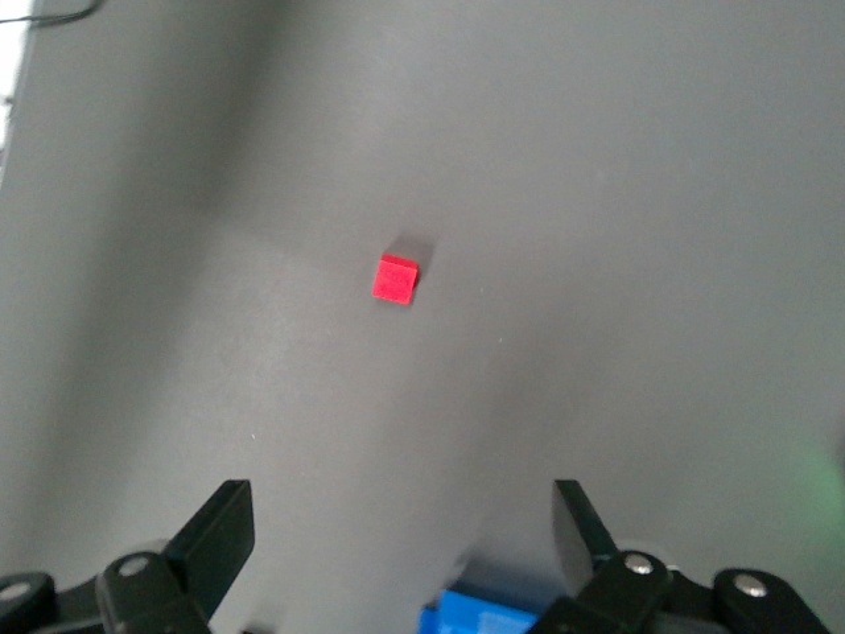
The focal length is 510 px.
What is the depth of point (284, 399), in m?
0.55
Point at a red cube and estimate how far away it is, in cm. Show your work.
Location: (398, 274)
Edges: (390, 300), (400, 257)
Apparent size = sqrt((400 - 390)^2 + (300 - 257)^2) = 44 px
Real size ≈ 4.2 cm
Distance from the camera = focal length * real size / apparent size = 510 * 4.2 / 44 = 48.7 cm
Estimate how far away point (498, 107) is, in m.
0.47
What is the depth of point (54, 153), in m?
0.47
